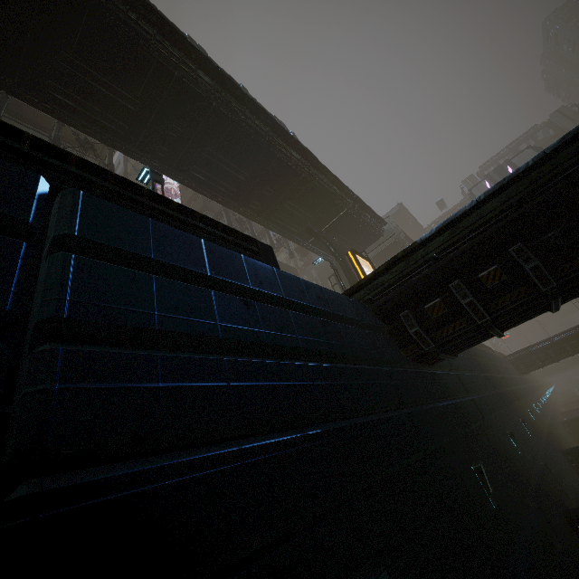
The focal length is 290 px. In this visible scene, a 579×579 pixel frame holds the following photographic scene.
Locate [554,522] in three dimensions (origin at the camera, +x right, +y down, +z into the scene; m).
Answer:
(7.89, 6.95, 8.63)

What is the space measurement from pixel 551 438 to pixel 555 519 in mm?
13925

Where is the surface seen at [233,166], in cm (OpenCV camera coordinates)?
(-304, -670, 1581)

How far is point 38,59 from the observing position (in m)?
10.3

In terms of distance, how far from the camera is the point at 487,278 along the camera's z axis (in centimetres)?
638

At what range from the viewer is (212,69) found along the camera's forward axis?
498 inches

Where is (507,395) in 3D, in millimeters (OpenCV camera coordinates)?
(12072, 5898, 16062)

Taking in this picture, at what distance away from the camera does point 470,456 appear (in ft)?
24.6

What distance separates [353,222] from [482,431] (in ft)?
53.9

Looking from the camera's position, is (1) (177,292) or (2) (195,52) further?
(2) (195,52)

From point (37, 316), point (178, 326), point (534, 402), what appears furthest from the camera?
point (534, 402)

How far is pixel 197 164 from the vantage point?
15.1 metres

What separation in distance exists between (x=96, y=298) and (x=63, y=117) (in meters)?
14.3

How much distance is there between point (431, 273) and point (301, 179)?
12.9 metres

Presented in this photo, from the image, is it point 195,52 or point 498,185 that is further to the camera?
point 195,52

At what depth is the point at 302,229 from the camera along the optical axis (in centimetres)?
2148

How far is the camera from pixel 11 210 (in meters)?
2.51

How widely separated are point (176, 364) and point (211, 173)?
49.4 ft

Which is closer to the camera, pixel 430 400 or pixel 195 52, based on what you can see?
pixel 430 400

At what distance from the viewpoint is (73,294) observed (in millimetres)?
2473

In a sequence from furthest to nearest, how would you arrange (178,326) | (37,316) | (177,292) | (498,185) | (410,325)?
1. (410,325)
2. (498,185)
3. (177,292)
4. (178,326)
5. (37,316)

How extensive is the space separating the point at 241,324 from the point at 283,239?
28143 millimetres

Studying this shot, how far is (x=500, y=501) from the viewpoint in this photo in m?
7.18
